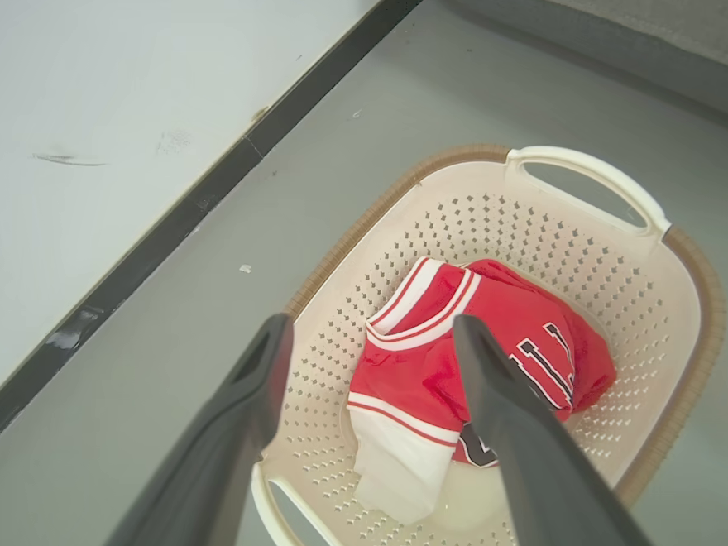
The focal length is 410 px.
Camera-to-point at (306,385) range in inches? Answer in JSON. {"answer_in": 13.3}
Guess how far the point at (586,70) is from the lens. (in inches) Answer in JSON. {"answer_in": 18.9}
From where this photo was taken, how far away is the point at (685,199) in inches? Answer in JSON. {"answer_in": 15.4}
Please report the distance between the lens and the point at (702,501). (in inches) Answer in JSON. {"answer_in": 11.7}
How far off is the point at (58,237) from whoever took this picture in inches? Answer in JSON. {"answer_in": 17.7}
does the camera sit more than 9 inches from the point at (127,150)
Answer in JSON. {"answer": true}
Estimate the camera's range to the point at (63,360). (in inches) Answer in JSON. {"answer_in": 21.3}
